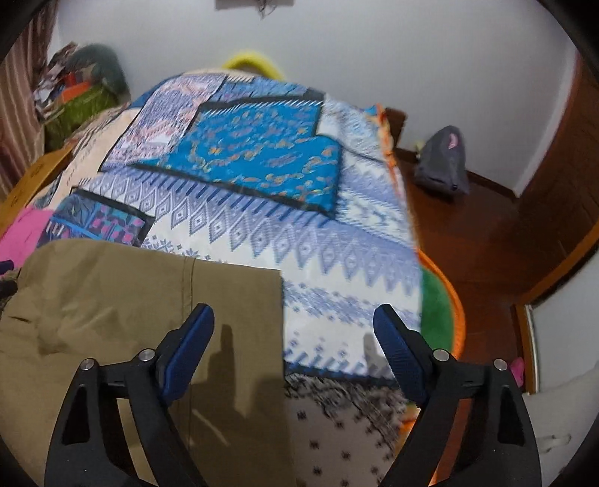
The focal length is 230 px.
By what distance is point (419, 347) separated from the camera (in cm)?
7.5

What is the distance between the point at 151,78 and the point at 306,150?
160.7 cm

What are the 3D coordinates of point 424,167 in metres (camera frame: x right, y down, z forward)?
(0.736, -0.454, 1.086)

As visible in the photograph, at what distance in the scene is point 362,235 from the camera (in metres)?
0.217

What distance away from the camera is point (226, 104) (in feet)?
1.362

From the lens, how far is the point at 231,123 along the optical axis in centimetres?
34.7

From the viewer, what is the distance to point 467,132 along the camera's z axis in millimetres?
1073

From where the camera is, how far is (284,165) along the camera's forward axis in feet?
0.819

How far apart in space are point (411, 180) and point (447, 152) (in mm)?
291

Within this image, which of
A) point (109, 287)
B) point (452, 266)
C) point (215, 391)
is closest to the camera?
point (215, 391)

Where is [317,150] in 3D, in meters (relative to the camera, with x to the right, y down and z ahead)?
(0.030, -0.122, 0.268)

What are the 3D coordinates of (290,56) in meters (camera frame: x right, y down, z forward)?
(-0.011, -1.056, 0.945)

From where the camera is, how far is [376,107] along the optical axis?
2.108ft

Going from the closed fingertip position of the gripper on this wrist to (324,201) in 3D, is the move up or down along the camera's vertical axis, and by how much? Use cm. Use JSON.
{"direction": "up", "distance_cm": 8.4}

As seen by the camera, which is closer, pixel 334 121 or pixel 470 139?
pixel 334 121

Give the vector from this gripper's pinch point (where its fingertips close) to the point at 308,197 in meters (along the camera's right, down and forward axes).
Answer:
(0.014, -0.087, 0.099)

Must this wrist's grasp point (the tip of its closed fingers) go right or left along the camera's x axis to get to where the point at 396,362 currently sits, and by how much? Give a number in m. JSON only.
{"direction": "right", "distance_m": 0.043}

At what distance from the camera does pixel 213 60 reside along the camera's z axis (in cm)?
96.9

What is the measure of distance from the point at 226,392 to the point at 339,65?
1408mm

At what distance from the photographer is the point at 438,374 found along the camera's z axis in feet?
0.199

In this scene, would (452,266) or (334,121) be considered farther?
(452,266)

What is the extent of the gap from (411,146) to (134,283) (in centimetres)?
162.2

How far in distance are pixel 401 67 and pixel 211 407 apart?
1.489 m

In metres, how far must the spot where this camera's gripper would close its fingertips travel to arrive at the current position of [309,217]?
0.110

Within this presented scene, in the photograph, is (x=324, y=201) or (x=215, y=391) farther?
(x=324, y=201)

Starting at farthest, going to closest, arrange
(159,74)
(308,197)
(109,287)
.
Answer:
(159,74), (308,197), (109,287)

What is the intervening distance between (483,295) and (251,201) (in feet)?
3.649
